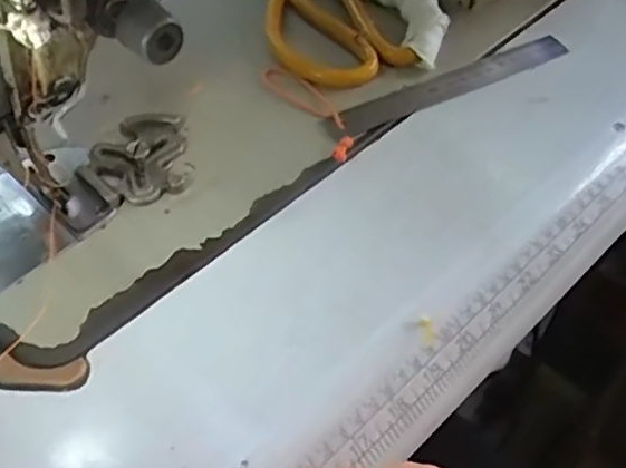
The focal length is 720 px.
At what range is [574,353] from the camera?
111.1cm

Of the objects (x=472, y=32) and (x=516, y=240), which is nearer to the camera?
(x=516, y=240)

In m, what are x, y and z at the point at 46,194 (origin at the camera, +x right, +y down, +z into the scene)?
(-0.136, -0.020, 0.367)

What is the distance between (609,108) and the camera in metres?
0.42

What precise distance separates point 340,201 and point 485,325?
95 mm

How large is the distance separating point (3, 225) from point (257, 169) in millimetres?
131

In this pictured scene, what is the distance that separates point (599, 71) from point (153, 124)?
0.895 feet

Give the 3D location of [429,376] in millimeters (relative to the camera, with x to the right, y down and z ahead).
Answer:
(54, 66, 332)

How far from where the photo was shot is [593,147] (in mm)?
413

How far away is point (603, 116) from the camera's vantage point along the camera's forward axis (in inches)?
16.64

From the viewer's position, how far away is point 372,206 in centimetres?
36.7

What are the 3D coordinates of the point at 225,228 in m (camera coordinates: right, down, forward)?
(-0.044, -0.002, 0.362)

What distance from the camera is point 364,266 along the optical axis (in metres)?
0.35

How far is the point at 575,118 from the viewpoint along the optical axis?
42.4 cm

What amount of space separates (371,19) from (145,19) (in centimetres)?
23.0

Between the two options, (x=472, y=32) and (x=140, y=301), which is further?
(x=472, y=32)

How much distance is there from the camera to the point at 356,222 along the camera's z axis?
1.180ft

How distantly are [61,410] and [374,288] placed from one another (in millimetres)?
150

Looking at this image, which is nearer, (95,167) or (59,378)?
(59,378)

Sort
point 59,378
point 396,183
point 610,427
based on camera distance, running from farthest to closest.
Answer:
1. point 610,427
2. point 396,183
3. point 59,378

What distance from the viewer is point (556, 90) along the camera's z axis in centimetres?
43.4

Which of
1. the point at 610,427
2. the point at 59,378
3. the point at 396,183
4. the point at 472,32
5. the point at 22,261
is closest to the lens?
the point at 59,378

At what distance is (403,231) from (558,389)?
0.90 meters
